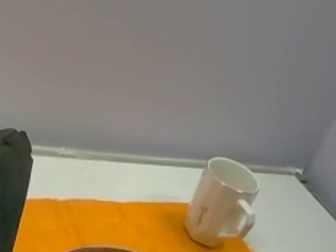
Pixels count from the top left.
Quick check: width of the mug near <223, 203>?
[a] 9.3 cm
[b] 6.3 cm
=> [a]
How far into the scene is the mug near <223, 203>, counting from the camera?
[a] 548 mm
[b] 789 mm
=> [b]
